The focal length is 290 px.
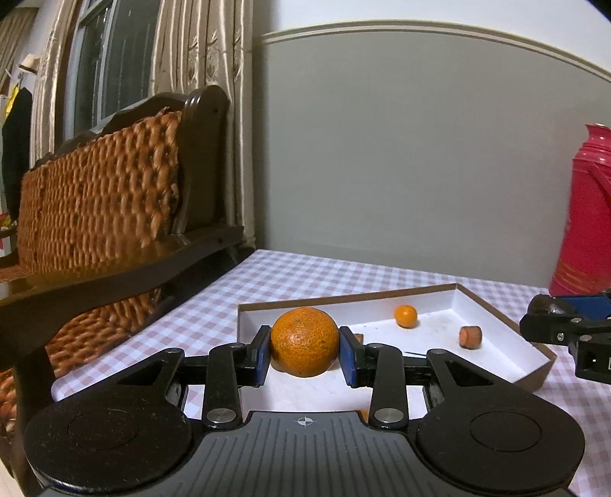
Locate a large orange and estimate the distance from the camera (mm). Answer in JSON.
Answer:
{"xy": [304, 341], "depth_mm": 128}

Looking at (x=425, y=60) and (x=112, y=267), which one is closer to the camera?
(x=112, y=267)

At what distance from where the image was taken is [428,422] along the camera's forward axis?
5.5 cm

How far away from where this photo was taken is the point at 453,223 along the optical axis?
1.790 feet

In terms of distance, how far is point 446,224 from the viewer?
1.812 ft

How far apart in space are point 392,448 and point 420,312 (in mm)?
379

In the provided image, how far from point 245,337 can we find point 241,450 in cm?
28.8

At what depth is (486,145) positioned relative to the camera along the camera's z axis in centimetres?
46.6

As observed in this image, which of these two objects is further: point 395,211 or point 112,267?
point 395,211

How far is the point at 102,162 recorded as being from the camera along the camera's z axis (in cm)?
62.4

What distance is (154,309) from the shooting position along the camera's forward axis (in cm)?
54.3

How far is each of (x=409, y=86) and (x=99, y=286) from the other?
2.162ft

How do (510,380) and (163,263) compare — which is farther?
(163,263)

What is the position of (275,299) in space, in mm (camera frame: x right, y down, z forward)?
(-47, 57, 447)

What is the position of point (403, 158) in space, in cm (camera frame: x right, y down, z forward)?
(20.5, -21.9, 54.5)

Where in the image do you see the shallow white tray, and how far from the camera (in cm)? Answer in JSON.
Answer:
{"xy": [508, 346], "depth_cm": 28.8}

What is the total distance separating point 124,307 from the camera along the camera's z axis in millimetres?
593

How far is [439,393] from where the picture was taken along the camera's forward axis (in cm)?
7.0

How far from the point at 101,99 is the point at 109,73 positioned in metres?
0.142
